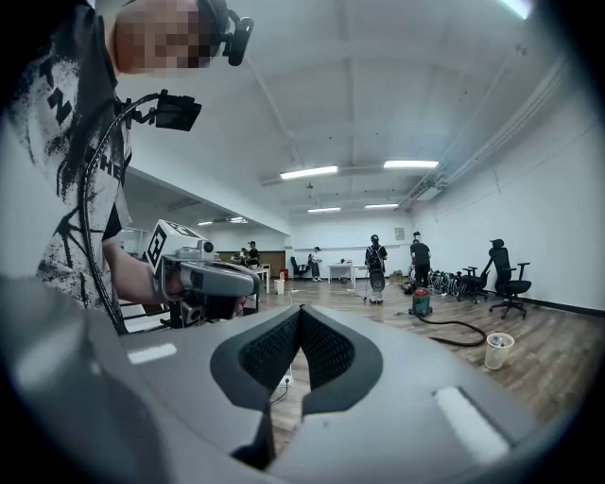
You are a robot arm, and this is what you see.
**distance camera the point at (187, 216)
Use a full sentence.**
The distance between the lens and the point at (187, 216) is 5.95 m.

**distance camera the point at (286, 274)
Use a full sentence.**
The distance between the lens and the point at (286, 274) is 6.09 m.

**distance camera the point at (285, 116)
Use a full sentence.**
The distance between the lens and the point at (285, 116) is 2.19 m.

